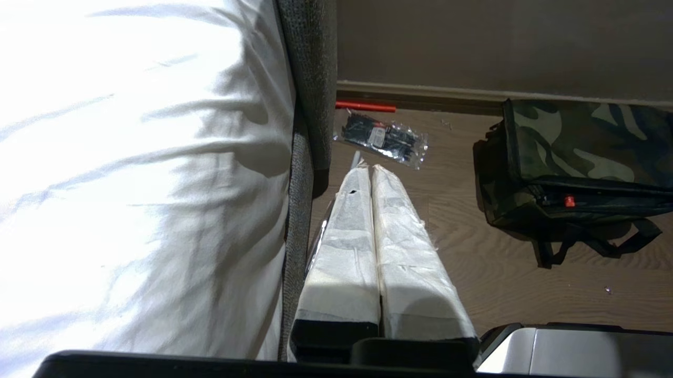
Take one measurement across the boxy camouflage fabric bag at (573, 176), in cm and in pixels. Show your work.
True span ≈ 30.2 cm
Edges: (573, 101), (573, 244)
Span in pixels = 244 − 101 = 143 px
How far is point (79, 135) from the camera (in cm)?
18.1
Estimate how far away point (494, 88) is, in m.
0.802
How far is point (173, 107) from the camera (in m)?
0.204
